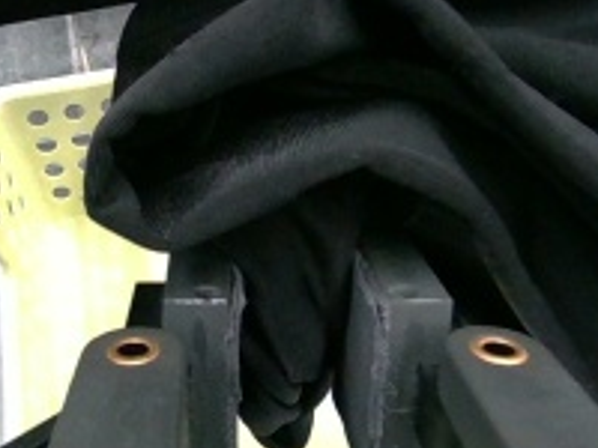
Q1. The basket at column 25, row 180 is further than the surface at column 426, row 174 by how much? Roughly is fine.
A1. roughly 19 cm

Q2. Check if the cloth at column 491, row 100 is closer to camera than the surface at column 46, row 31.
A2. yes

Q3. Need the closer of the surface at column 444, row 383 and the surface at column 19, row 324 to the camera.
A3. the surface at column 444, row 383

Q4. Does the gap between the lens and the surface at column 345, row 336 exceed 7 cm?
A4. yes

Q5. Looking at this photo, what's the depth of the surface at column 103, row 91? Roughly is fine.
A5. roughly 25 cm

